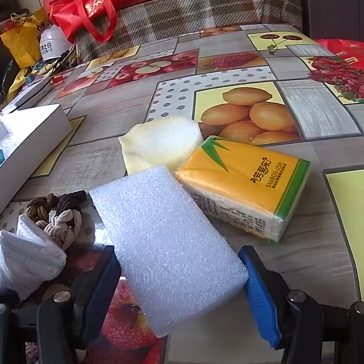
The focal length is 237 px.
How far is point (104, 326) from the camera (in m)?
0.112
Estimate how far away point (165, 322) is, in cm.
8.5
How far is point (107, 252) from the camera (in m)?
0.104
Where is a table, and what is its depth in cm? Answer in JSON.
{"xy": [316, 113], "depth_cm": 18.6}
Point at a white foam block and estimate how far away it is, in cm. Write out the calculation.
Pixel: (166, 240)
Edges: (121, 267), (207, 219)
Apparent size = √((207 - 121)² + (267 - 219)²) = 98 px
Actual size ≈ 4.7 cm
Depth = focal length × actual size / apparent size = 237 × 4.7 / 98 = 11.4 cm
